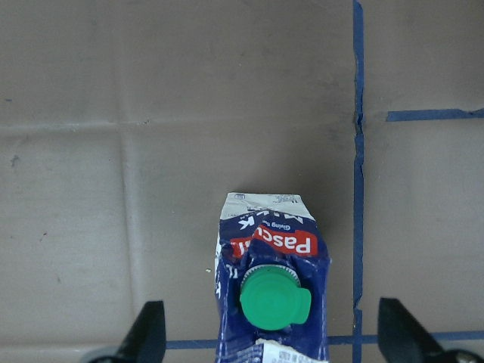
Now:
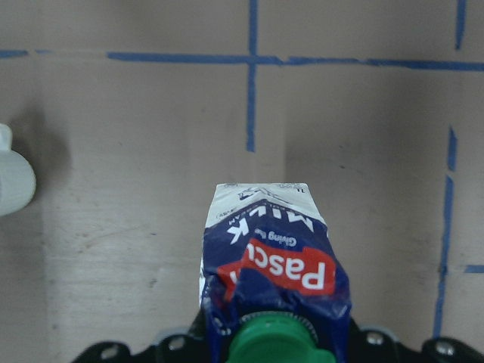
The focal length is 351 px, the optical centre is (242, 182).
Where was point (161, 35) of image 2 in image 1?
out of view
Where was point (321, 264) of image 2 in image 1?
moved
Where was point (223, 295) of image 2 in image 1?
moved
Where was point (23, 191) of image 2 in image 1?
out of view
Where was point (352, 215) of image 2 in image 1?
[243, 58]
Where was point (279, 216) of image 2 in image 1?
moved
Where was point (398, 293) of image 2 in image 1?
[308, 152]
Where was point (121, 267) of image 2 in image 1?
out of view
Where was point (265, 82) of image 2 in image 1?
out of view
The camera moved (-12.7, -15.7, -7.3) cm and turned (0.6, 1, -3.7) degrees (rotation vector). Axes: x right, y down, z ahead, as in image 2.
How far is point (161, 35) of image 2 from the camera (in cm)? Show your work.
Same point in image 1: out of view, so can't triangulate
Estimated depth ≈ 39.3 cm
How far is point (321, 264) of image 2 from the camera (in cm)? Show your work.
Same point in image 1: it moved, so can't triangulate
Estimated depth ≈ 13.4 cm
